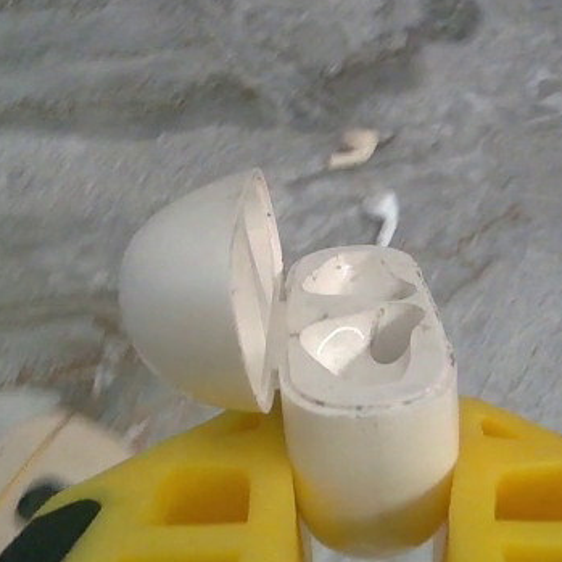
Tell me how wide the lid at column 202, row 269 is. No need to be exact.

Maybe 2 centimeters.

